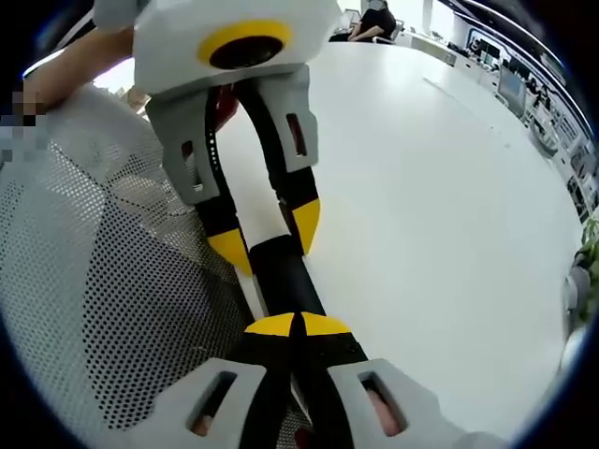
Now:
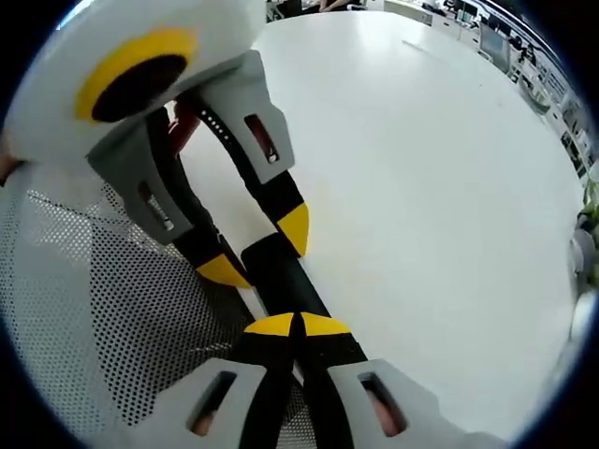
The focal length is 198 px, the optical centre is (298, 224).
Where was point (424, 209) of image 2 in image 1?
[426, 233]
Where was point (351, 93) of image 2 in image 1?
[371, 121]
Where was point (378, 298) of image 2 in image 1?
[375, 310]
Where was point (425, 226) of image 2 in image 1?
[425, 249]
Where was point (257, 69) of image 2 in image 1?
[305, 79]
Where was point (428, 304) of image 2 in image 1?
[422, 322]
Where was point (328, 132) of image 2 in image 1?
[346, 154]
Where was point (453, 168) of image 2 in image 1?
[456, 200]
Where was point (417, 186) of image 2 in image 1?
[422, 212]
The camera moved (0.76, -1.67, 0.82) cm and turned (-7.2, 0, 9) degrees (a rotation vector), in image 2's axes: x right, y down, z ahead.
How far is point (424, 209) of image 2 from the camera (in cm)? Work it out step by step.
In image 1: (426, 233)
Lens distortion: too large to triangulate
Depth by eye ≈ 15.0 cm
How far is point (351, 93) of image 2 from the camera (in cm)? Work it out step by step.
In image 1: (371, 121)
Lens distortion: too large to triangulate
Depth by eye ≈ 21.2 cm
